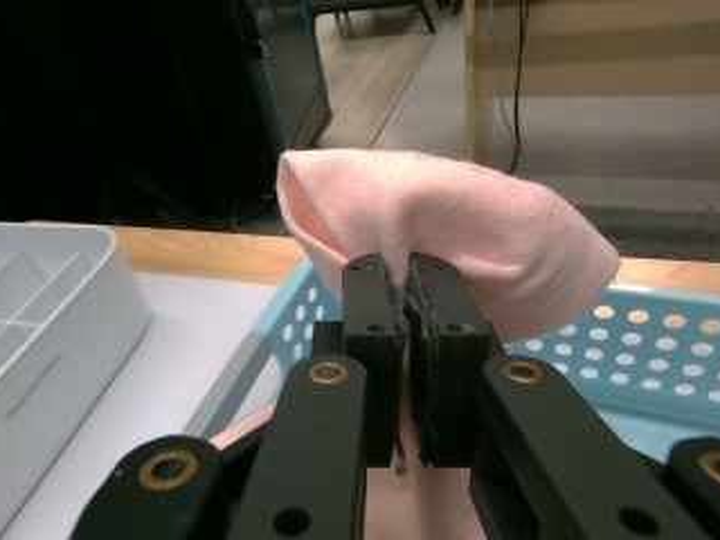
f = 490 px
The distance between the lens and the point at (291,129) is 1.74 m.
The distance from the camera to the pink sock seen at (464,230) is 0.09 m.
The point at (691,181) lies at roughly 1.53 m from the camera.
The point at (412,32) is farther from the camera than the point at (433,392) by 2.94 m.
As far as I can tell, the point at (190,113) is 1.31 m from the camera.
From the lens, the point at (415,122) is about 2.10 m away.
